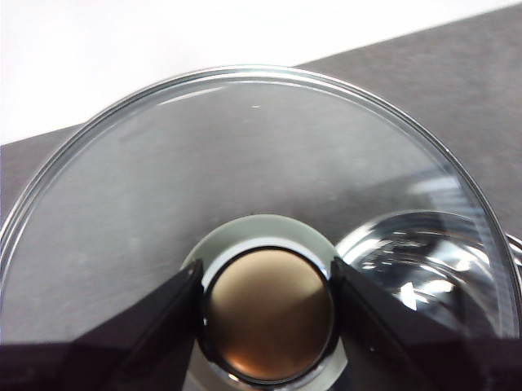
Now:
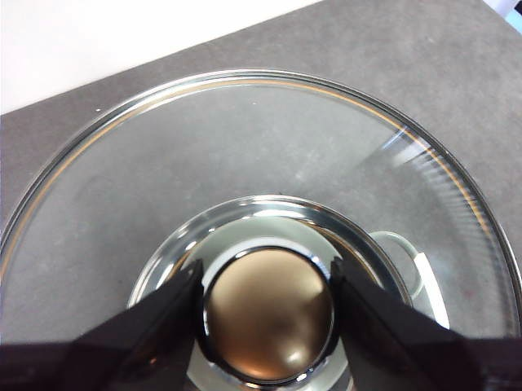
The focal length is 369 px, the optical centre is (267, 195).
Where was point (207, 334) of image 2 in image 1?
moved
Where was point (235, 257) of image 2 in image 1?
moved
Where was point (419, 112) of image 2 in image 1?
out of view
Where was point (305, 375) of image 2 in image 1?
moved
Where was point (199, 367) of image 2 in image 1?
moved
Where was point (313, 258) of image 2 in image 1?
moved
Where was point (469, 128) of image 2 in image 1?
out of view
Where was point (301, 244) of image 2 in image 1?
moved
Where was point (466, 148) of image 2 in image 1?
out of view
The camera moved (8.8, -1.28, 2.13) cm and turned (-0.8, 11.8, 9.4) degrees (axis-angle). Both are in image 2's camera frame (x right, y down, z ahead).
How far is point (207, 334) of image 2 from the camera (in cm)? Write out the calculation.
Same point in image 1: it moved, so can't triangulate
Depth by eye ≈ 10.2 cm
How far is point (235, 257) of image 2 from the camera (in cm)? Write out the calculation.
Same point in image 1: it moved, so can't triangulate
Depth by eye ≈ 10.8 cm
